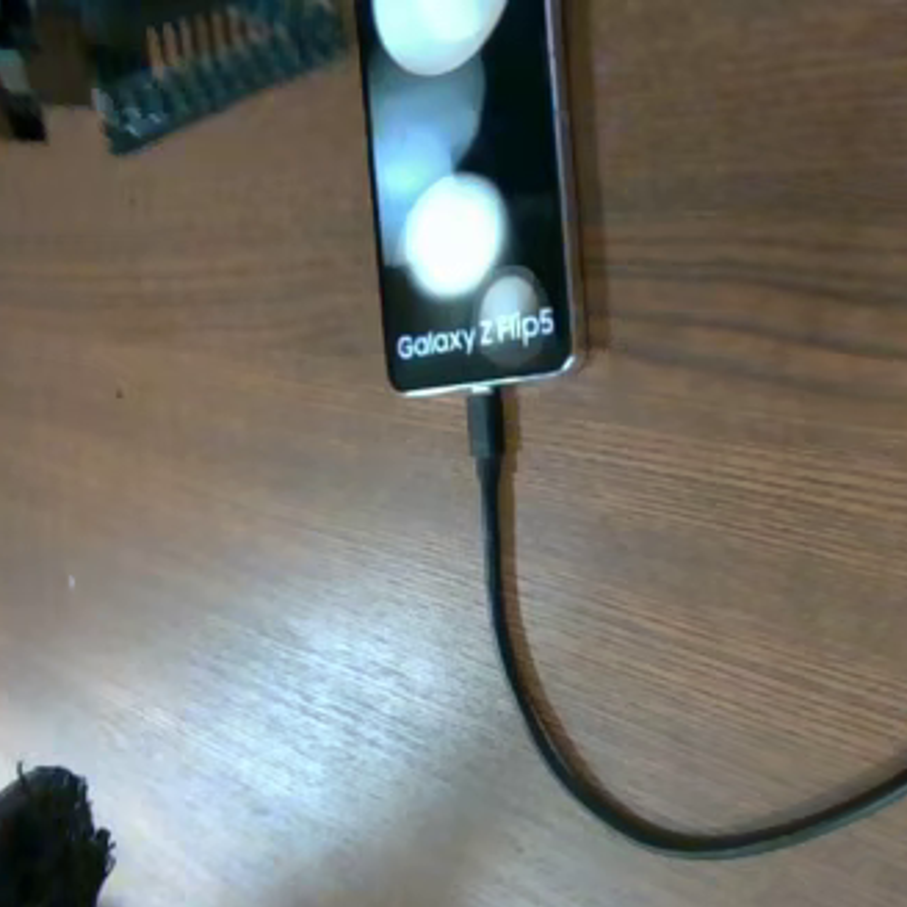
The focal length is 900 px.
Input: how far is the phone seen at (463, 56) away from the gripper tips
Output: 22.7 centimetres.
